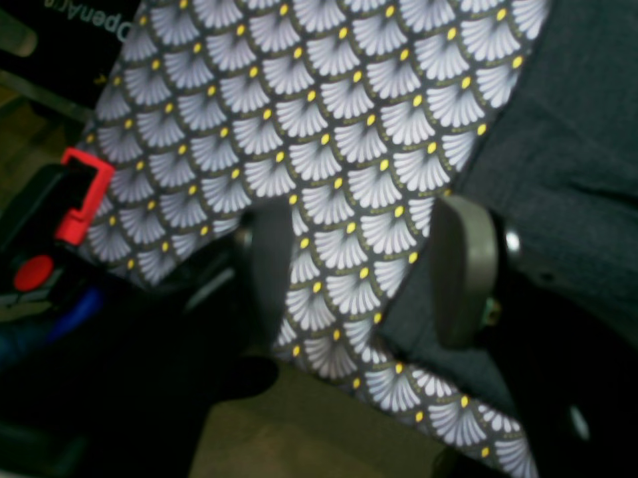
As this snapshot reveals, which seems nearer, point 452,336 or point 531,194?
point 452,336

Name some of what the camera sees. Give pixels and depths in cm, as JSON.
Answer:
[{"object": "red-and-black clamp", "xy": [39, 230], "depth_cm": 24.0}]

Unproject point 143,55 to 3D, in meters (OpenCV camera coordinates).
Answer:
(-0.110, -0.116, 0.244)

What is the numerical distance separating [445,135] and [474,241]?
13.4cm

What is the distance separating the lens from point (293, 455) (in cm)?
101.4

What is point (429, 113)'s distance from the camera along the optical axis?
0.20 m

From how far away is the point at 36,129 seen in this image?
49.93 inches

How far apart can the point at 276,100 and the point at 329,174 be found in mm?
56

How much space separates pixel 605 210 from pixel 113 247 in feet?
0.95

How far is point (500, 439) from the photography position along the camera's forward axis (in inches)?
7.21

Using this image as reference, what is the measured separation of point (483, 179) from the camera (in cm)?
18.7

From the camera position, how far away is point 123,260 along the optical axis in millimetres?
245

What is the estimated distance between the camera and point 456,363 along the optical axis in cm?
18.8

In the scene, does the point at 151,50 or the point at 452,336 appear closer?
the point at 452,336

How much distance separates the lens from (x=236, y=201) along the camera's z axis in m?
0.22

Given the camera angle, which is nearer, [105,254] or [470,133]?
[470,133]

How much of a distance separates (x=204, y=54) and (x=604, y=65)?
8.97 inches

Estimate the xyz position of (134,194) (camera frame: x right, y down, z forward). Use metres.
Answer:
(-0.115, -0.028, 0.244)
